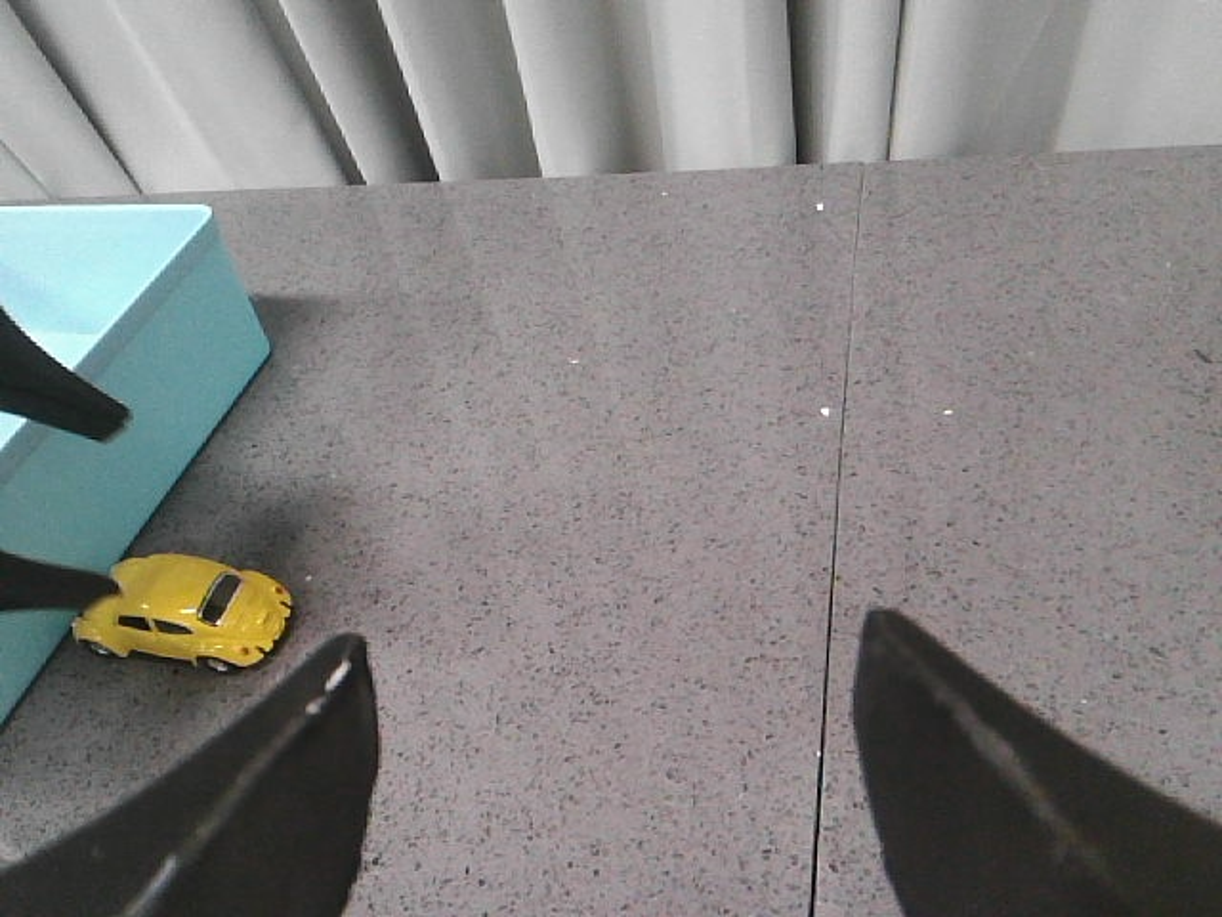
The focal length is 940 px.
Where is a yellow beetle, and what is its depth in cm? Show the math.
Pixel: (197, 610)
Endpoints: (176, 657), (190, 557)
Apparent size = √((190 − 176)² + (657 − 557)²) = 101 px
Physical size ≈ 4.5 cm
Depth = focal length × physical size ÷ apparent size = 940 × 4.5 ÷ 101 = 41.9 cm
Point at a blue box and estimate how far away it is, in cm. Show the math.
Pixel: (176, 319)
Endpoints: (134, 205), (134, 535)
Apparent size = 535 − 205 = 330 px
Physical size ≈ 19.5 cm
Depth = focal length × physical size ÷ apparent size = 940 × 19.5 ÷ 330 = 55.5 cm
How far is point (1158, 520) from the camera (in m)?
0.40
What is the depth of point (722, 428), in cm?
48.6
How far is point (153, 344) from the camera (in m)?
0.49
